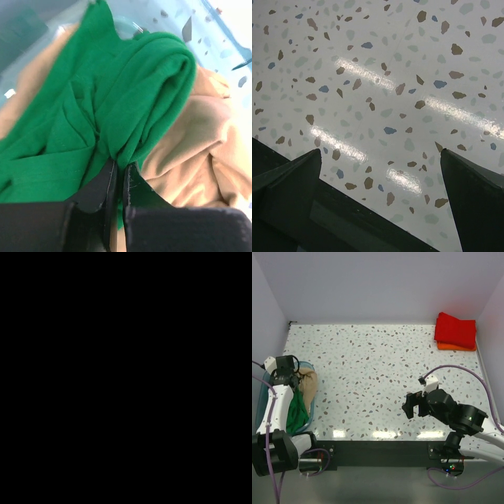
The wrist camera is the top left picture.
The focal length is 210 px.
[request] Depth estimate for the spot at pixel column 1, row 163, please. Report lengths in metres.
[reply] 0.186
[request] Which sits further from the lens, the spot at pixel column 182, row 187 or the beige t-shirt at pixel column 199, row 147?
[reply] spot at pixel column 182, row 187
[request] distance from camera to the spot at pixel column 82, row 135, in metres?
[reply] 0.170
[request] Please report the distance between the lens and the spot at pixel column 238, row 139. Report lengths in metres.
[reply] 0.152
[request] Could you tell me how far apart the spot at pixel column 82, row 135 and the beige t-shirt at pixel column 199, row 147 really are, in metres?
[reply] 0.093
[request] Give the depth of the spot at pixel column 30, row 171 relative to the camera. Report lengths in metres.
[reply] 0.175
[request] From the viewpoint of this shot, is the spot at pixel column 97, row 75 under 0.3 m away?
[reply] yes
